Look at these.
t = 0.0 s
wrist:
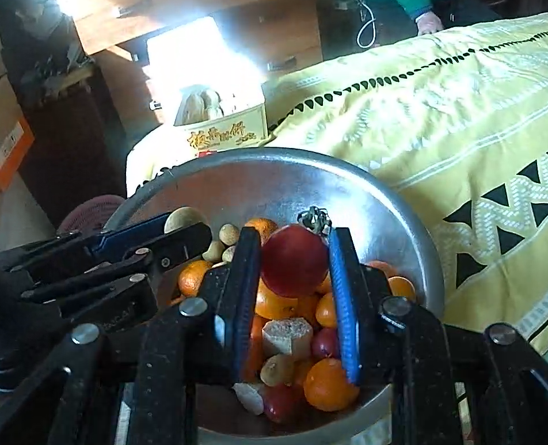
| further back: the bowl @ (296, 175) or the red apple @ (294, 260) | bowl |
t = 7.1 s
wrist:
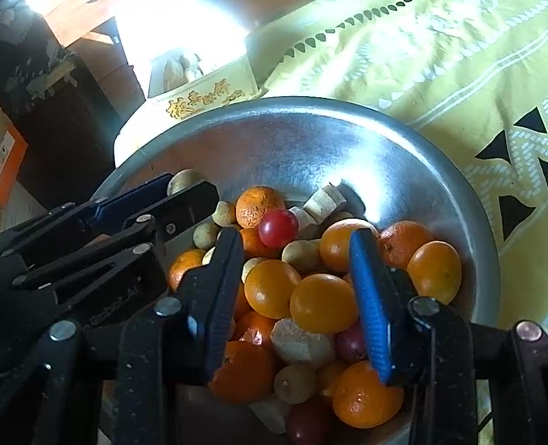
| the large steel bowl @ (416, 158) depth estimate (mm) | 230 |
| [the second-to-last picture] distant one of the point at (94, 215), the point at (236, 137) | point at (94, 215) |
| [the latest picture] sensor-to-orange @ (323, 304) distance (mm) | 180 |
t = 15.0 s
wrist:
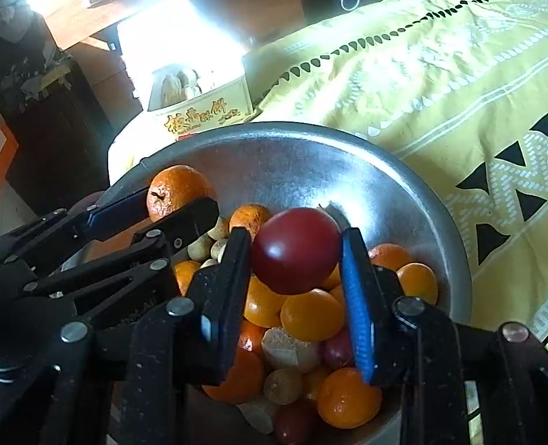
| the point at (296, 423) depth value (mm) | 189 |
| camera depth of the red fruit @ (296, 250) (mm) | 110 |
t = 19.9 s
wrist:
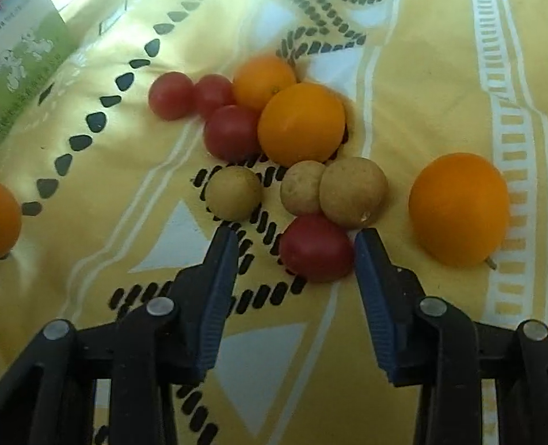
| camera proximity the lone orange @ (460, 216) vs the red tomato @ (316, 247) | lone orange |
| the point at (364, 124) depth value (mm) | 140 |
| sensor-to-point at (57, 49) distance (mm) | 258 |
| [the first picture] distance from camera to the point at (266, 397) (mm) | 231 |
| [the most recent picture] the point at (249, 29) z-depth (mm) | 195 |
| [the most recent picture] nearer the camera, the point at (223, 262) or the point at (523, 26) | point at (223, 262) |
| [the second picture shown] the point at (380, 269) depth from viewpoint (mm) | 96 |
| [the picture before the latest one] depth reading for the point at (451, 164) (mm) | 322 |
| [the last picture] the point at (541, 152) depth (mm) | 107 |
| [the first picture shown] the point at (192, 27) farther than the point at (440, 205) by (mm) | 199 |
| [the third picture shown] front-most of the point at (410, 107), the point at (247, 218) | point at (247, 218) |
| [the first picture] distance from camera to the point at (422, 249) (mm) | 270 |
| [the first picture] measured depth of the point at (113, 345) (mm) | 77 |
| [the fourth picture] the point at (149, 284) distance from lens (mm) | 140 |
